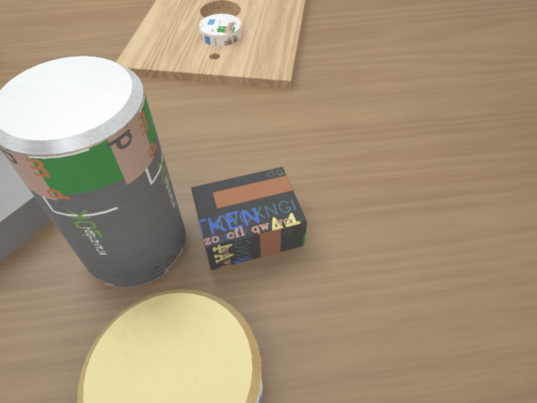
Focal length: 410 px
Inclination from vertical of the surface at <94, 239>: 0 deg
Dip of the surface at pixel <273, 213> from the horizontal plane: 0 deg
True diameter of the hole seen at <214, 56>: 0.4 inches
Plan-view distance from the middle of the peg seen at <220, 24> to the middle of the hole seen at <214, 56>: 1.5 inches
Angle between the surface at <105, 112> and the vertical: 90 deg
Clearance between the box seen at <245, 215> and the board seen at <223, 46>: 4.9 inches
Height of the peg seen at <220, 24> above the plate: 0.5 inches
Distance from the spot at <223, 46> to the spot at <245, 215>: 8.9 inches
